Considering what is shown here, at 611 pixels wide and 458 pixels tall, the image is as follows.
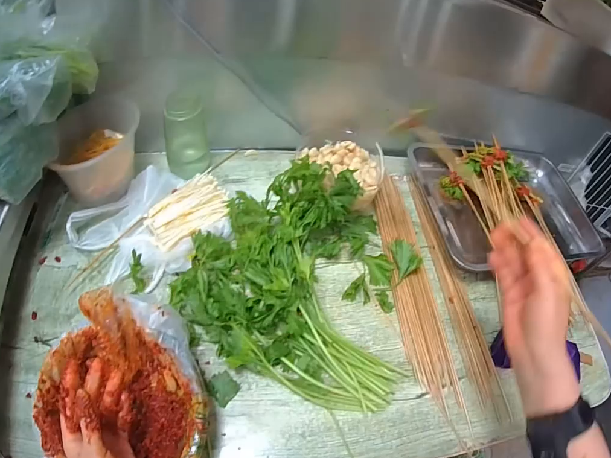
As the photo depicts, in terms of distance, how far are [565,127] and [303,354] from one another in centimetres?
98.4

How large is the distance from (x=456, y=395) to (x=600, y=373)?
305mm

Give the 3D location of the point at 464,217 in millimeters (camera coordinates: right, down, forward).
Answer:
(319, -26, 704)

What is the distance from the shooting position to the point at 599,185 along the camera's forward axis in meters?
0.829

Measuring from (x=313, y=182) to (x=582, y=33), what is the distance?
671mm

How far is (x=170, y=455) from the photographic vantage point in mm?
341

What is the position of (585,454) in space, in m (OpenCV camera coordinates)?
(0.248, 0.212, 0.223)

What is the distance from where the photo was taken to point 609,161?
0.744 metres

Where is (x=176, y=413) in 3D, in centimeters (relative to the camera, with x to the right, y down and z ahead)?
(-15.9, 20.4, 37.5)

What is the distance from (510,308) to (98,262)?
0.553 meters

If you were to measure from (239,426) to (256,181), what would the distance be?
383mm

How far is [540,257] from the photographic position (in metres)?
0.298

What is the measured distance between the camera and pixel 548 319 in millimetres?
277

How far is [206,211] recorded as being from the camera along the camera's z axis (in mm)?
533

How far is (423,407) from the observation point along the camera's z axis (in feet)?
1.364

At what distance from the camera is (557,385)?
26.2 cm

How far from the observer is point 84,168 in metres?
0.500

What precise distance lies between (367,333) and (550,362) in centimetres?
25.1
